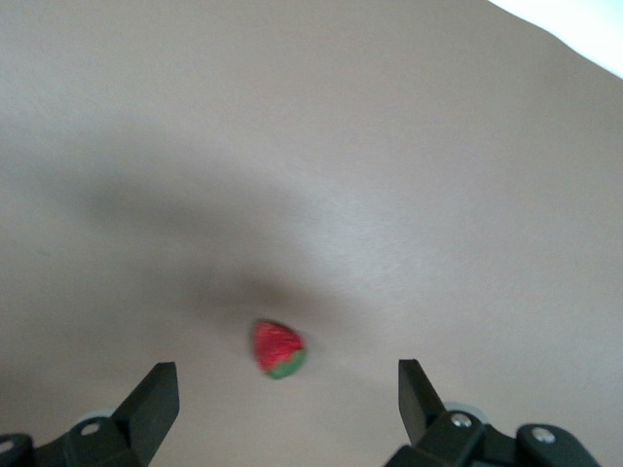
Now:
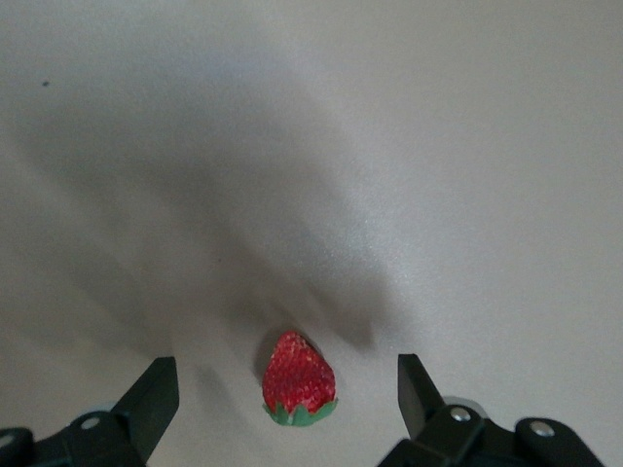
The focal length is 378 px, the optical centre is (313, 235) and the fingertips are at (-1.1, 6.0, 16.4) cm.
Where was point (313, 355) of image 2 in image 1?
[288, 334]
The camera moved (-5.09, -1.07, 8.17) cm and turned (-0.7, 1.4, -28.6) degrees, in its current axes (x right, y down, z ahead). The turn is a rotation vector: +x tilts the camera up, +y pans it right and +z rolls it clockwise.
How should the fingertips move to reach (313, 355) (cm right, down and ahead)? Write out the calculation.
Match in image 1: (288, 334)
Lens distortion: small
With the camera's turn undone = (288, 334) rotated by (0.7, -1.4, 28.6) degrees = (236, 303)
Disparity in x = 236 - 313 = -77 px
Pixels from centre = 236 - 313 = -77 px
Depth = (focal length × move right - pixels from centre × move ahead) / disparity = (378 × (-5.09) - (-77) × 8.17) / (-77) = (-1924.02 - (-629.09)) / (-77) = -1294.93 / (-77) = 16.8 cm
Right of the camera = (x - centre x) × depth / focal length = (313 - 313) × 16.8 / 378 = 0.0 cm
Down from the camera = (y - centre y) × depth / focal length = (355 - 235) × 16.8 / 378 = 5.3 cm
From the fingertips = (right, down, depth) - fingertips = (0.0, 5.3, 16.8) - (-1.1, 6.0, 16.4) = (1.1, -0.7, 0.4) cm
If I closed now, would that point be between the fingertips? yes
